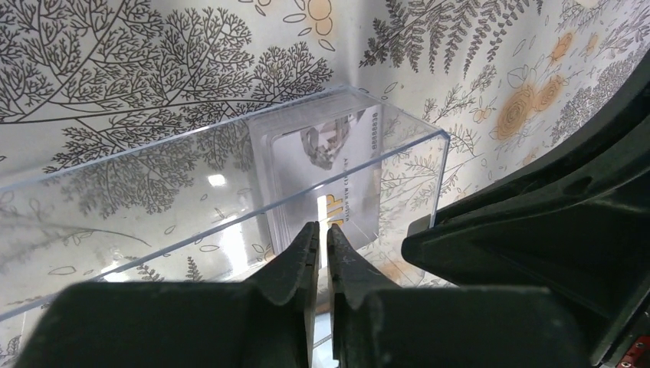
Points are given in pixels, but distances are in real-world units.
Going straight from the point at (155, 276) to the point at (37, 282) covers 4 centimeters.
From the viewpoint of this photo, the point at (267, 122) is 14 centimeters away.
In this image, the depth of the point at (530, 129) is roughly 28 centimeters.
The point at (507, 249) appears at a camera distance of 13 centimeters.
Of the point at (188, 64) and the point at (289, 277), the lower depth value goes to the point at (289, 277).
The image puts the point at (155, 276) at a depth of 16 centimeters.
